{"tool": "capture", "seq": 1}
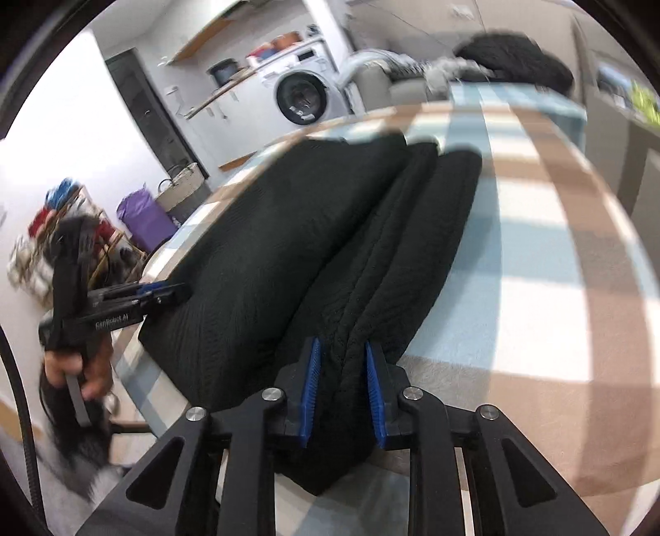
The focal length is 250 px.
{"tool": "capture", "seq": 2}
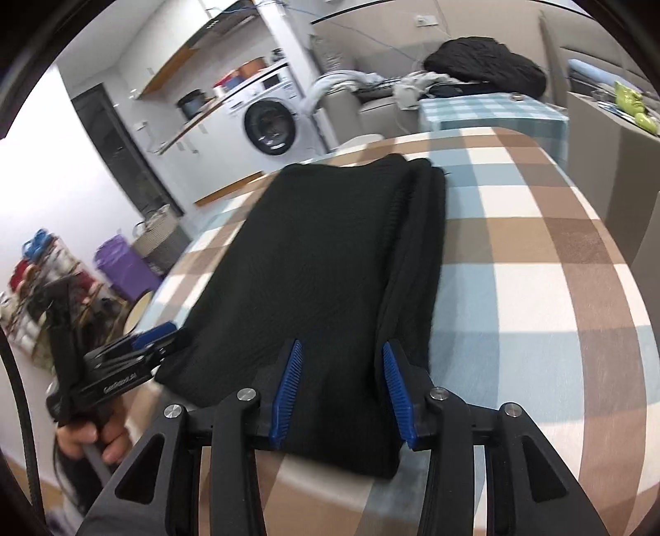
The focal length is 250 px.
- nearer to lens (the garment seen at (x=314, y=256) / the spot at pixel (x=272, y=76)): The garment seen at (x=314, y=256)
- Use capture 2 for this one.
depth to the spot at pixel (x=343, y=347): 13.9 cm
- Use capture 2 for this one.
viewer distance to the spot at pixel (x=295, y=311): 17.9 cm
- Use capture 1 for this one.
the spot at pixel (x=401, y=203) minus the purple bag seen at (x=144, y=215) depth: -106.3 cm
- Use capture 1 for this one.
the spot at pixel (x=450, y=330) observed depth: 12.2 cm
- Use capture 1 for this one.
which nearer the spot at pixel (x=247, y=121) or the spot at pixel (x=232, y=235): The spot at pixel (x=232, y=235)
